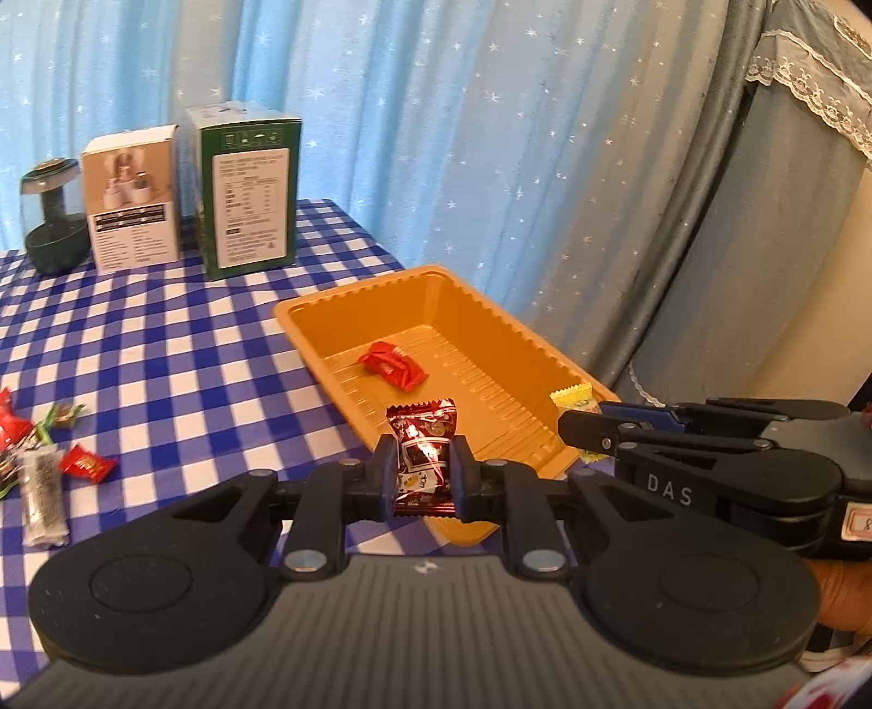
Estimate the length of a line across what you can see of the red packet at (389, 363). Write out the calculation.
Actual size: about 6.1 cm
Edges: (369, 347), (417, 385)
Apparent size = sqrt((417 - 369)^2 + (385 - 347)^2) = 61 px
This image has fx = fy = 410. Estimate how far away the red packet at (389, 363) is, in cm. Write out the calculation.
Distance from the camera = focal length * actual size / apparent size = 410 * 6.1 / 61 = 41.0 cm
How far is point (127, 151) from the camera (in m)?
0.37
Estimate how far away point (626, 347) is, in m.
1.21
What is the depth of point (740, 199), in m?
0.76
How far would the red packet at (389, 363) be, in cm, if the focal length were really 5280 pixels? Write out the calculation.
Distance from the camera = focal length * actual size / apparent size = 5280 * 6.1 / 61 = 528.0 cm
